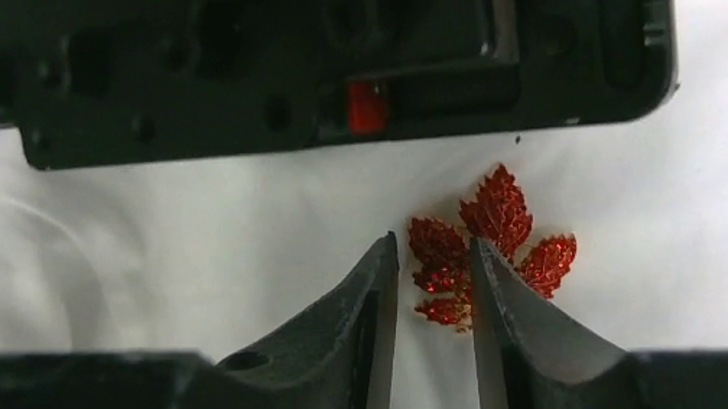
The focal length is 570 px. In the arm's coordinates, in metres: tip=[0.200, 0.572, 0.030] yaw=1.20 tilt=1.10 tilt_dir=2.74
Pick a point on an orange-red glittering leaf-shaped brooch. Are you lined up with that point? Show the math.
Orange-red glittering leaf-shaped brooch: pixel (499, 217)
Spot straight below the gripper: (432, 257)
Offset right in the picture ≈ 0.019 m
Offset up in the picture ≈ 0.012 m
Picture right, in the arm's axes = (cos(yaw), sin(yaw)) = (cos(1.20), sin(1.20)) = (0.362, 0.932)
Picture up, in the arm's axes = (-sin(yaw), cos(yaw)) = (-0.932, 0.362)
Move = offset right × picture right + offset up × picture up = 0.019 × (0.362, 0.932) + 0.012 × (-0.932, 0.362) = (-0.004, 0.022) m
New position = tip + move = (0.200, 0.572) + (-0.004, 0.022) = (0.196, 0.594) m
Length of the move = √((-0.004)² + 0.022²) = 0.022 m
Lined up (within 0.02 m)? 0.022 ≥ 0.02, so no
